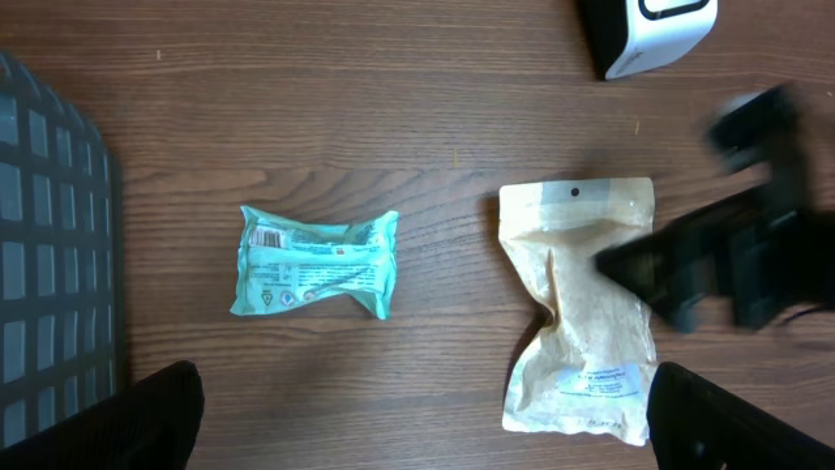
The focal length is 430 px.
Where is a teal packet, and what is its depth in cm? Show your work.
Pixel: (305, 263)
Edges: (238, 260), (396, 266)
Apparent size = √((396 - 238)² + (266 - 260)²) = 158 px
Real size ≈ 12.3 cm
Distance from the camera = focal length · real size / apparent size = 430 · 12.3 / 158 = 33.5 cm
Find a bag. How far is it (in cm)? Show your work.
Pixel: (583, 370)
Edges: (576, 182), (578, 431)
Apparent size = √((578 - 576)² + (431 - 182)²) = 249 px
Real size ≈ 21.7 cm
Distance from the camera = focal length · real size / apparent size = 430 · 21.7 / 249 = 37.5 cm
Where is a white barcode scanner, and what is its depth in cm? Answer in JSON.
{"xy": [645, 31], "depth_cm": 34.7}
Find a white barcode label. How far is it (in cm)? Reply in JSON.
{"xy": [265, 236], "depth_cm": 32.1}
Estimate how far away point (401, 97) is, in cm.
37.3
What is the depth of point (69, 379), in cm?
23.1
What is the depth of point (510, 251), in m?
0.36
